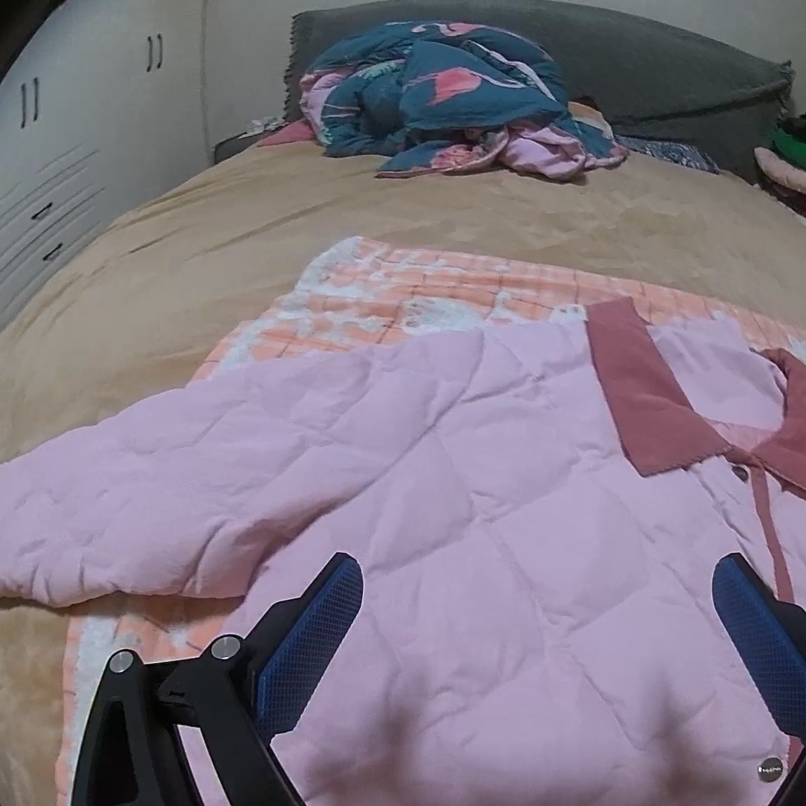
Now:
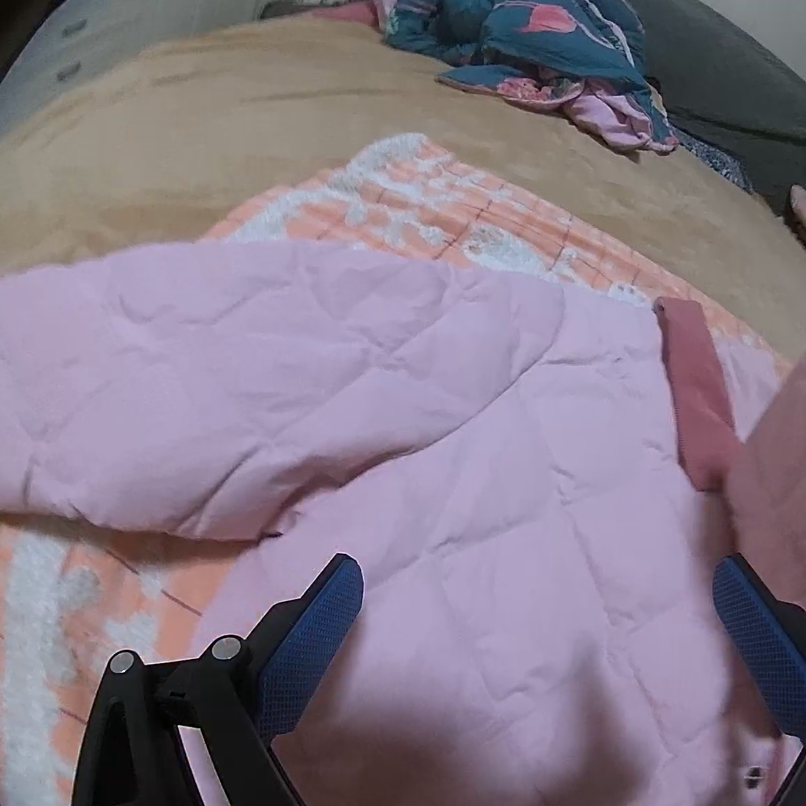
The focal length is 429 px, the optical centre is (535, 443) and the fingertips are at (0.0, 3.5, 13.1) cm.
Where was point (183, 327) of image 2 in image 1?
[175, 450]
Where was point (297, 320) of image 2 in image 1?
[252, 427]
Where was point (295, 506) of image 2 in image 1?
[264, 562]
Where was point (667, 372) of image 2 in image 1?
[597, 373]
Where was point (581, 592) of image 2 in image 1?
[508, 596]
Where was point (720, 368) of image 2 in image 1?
[658, 352]
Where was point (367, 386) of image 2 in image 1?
[303, 462]
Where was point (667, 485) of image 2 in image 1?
[607, 480]
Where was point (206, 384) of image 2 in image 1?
[190, 486]
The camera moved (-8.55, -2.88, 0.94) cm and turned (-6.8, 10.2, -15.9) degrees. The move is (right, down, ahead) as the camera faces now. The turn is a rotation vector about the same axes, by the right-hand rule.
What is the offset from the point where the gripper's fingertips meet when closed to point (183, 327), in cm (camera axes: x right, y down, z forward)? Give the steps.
In image 1: (175, 450)
Lens distortion: too large to triangulate
Depth ~ 13.9 cm
Right of the camera ~ -15.8 cm
Down from the camera ~ -5.2 cm
Offset = (right, down, depth) - fingertips = (-15.8, -5.2, 13.9) - (0.0, 3.5, 13.1) = (-15.8, -8.7, 0.8) cm
Is that point where the fingertips would close? no
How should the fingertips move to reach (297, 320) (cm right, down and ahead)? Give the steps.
In image 1: (252, 427)
Lens distortion: too large to triangulate
Depth ~ 17.2 cm
Right of the camera ~ -11.1 cm
Down from the camera ~ -5.7 cm
Offset = (right, down, depth) - fingertips = (-11.1, -5.7, 17.2) - (0.0, 3.5, 13.1) = (-11.1, -9.2, 4.1) cm
Is that point where the fingertips would close? no
